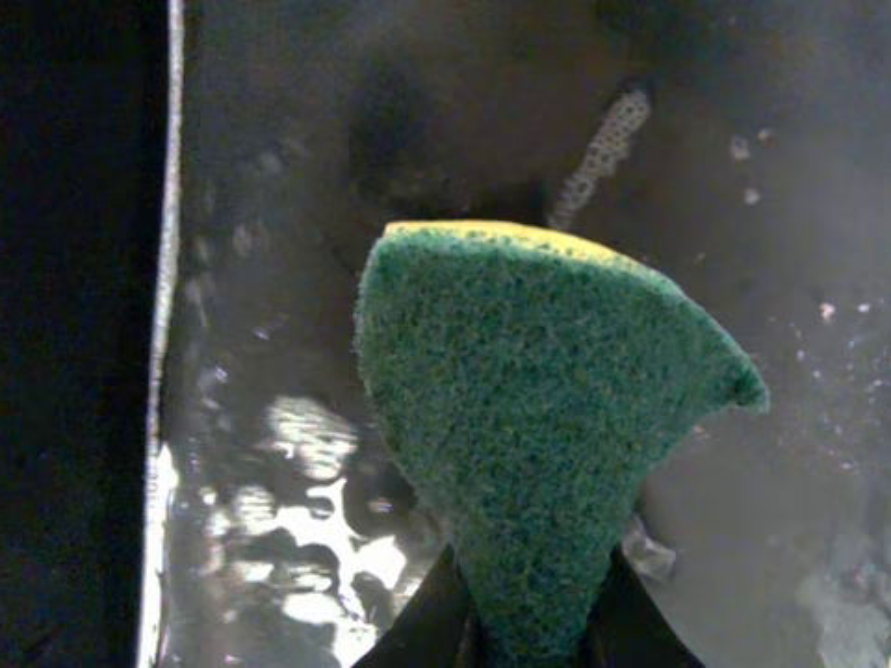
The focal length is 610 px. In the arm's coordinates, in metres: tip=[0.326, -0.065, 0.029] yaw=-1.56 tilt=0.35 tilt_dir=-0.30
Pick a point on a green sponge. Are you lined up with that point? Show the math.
Green sponge: pixel (528, 427)
Spot straight below the gripper: (526, 548)
Gap right in the picture ≈ -0.003 m
Gap up in the picture ≈ 0.026 m
Picture right, in the arm's axes = (cos(yaw), sin(yaw)) = (cos(-1.56), sin(-1.56)) = (0.011, -1.000)
Picture up, in the arm's axes = (-sin(yaw), cos(yaw)) = (1.000, 0.011)
Move = gap right × picture right + gap up × picture up = -0.003 × (0.011, -1.000) + 0.026 × (1.000, 0.011) = (0.026, 0.003) m
Goal = tip + move = (0.326, -0.065) + (0.026, 0.003) = (0.352, -0.062) m
Length of the move = √(0.026² + 0.003²) = 0.026 m
Lined up (within 0.02 m)? 0.026 ≥ 0.02, so no
